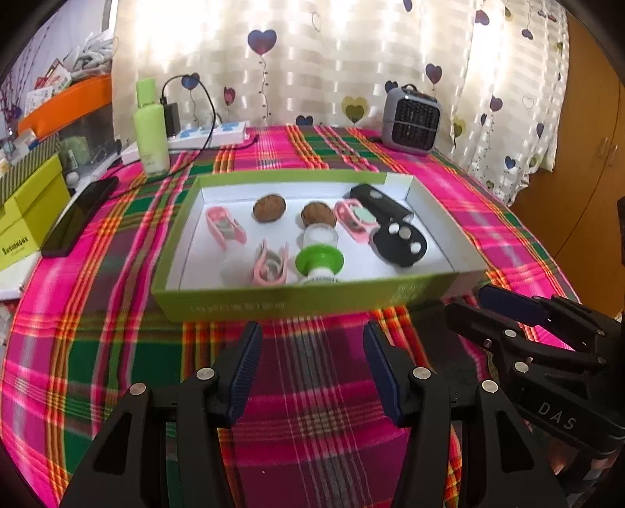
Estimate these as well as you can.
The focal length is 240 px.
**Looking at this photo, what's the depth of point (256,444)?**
approx. 10.0 centimeters

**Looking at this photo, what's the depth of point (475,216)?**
approx. 28.0 centimeters

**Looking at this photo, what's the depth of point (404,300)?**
approx. 16.2 centimeters

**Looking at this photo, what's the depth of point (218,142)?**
approx. 36.1 centimeters

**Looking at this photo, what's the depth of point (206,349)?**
approx. 13.5 centimeters

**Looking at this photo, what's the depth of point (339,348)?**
approx. 14.5 centimeters

